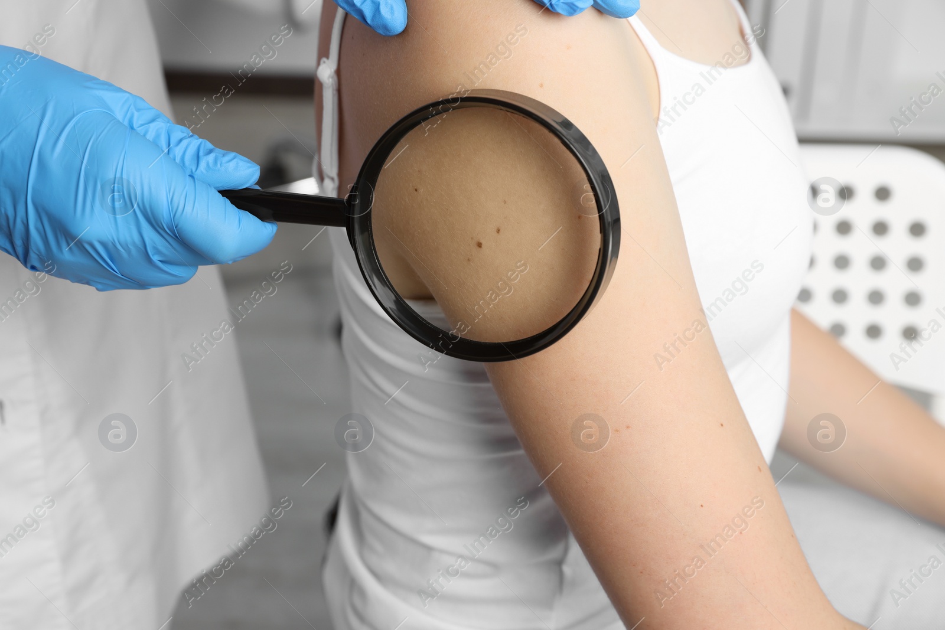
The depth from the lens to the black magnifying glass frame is 14 inches.
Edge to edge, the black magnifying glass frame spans 3 inches.
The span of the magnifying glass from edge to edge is 4 inches.
